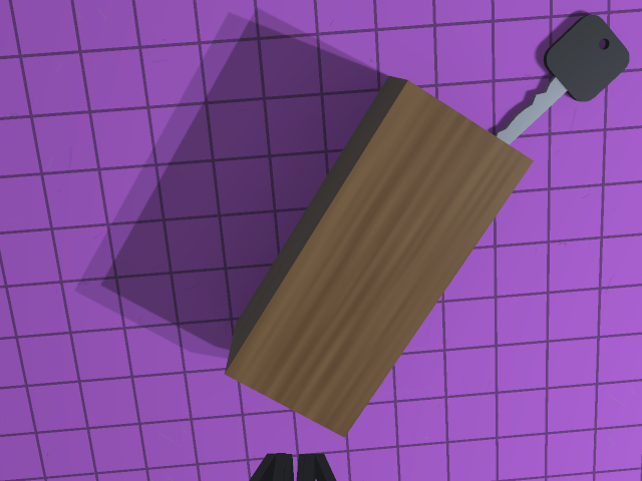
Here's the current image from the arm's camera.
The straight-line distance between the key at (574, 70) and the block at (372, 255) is 4 inches.
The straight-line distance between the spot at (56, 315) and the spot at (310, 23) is 6 inches.
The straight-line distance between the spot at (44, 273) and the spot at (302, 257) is 4 inches.
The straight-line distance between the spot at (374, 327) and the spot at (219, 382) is 3 inches.
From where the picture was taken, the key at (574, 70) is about 10 inches away.
